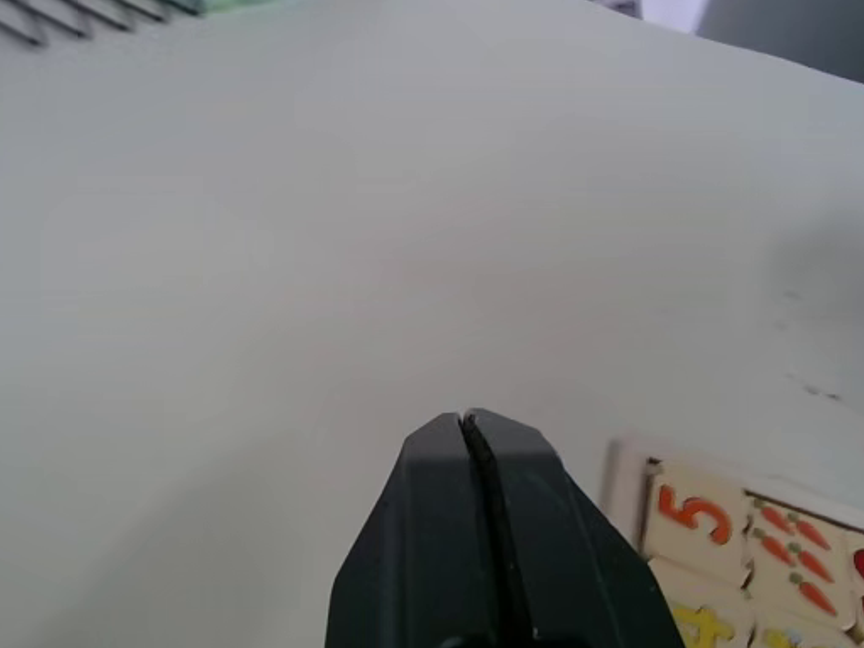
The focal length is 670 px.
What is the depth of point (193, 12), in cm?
45.1
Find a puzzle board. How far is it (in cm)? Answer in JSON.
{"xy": [805, 598], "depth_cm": 17.3}
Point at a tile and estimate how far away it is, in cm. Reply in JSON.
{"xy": [697, 513], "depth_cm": 19.3}
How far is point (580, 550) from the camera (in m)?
0.067
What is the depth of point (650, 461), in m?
0.207
